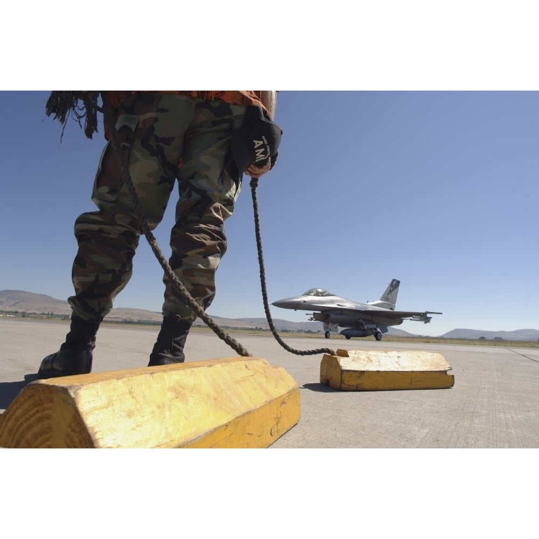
(1) What is the longest measurement of the wooden wheel chock at pixel (385, 370) in m? A rough figure will do.
Solution: 0.6 meters
(2) Quick check: width of the camouflage pant at pixel (154, 178) in m? A rough figure will do.
Solution: 0.5 meters
(3) quick check: the wooden wheel chock at pixel (385, 370) or the orange shirt at pixel (200, 95) closer to cam?
Solution: the orange shirt
(4) Please report the distance between the lens and the camouflage pant at pixel (154, 178). In m, please. A rough figure will do.
Solution: 1.3 meters
